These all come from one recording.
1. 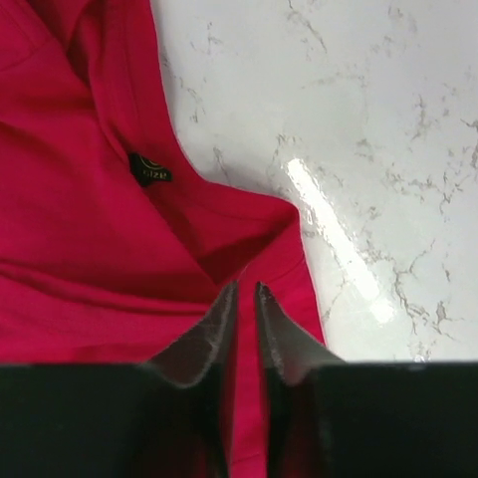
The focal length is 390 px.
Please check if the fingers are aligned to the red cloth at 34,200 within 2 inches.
nope

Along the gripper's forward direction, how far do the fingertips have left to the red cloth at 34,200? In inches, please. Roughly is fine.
2 inches

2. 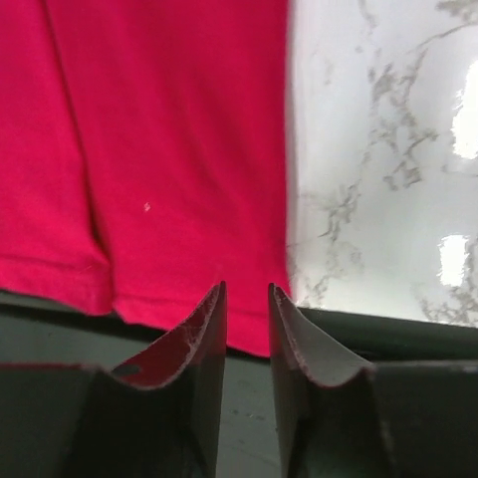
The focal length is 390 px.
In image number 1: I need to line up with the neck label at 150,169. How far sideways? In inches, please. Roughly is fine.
left: 2 inches

